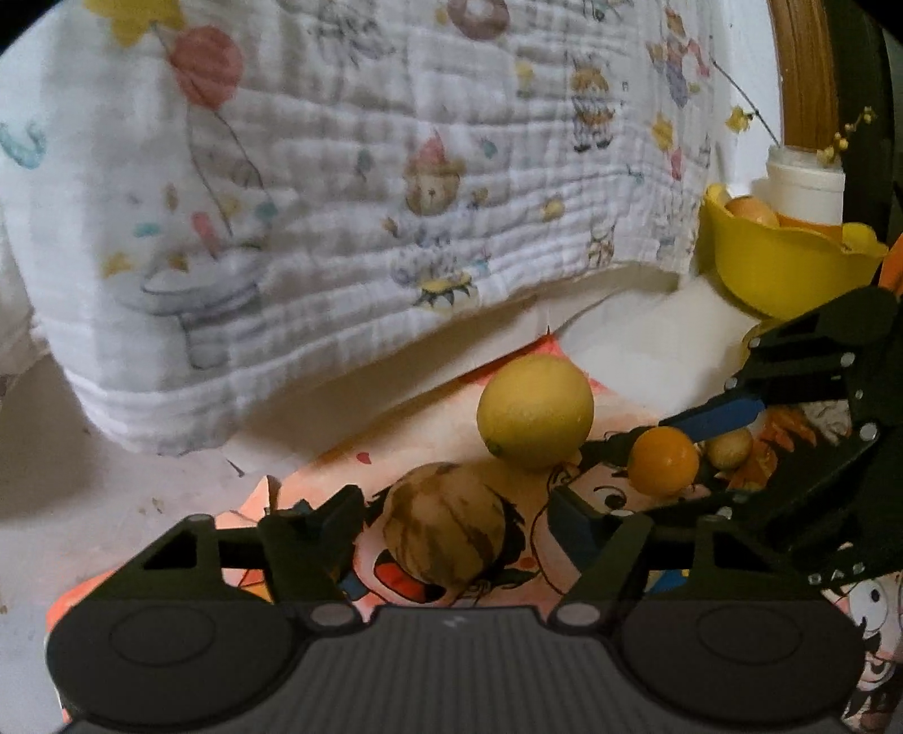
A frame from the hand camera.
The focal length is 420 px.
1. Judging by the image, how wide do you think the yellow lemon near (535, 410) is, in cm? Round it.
6cm, roughly.
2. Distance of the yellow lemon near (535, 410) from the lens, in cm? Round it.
Roughly 19cm from the viewpoint.
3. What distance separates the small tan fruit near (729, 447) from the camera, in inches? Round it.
7in or so.
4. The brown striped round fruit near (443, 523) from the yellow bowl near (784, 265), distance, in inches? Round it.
It comes to 13in.
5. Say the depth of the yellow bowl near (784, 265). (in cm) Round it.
It's 25cm away.
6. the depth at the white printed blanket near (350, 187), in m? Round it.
Its depth is about 0.13m.
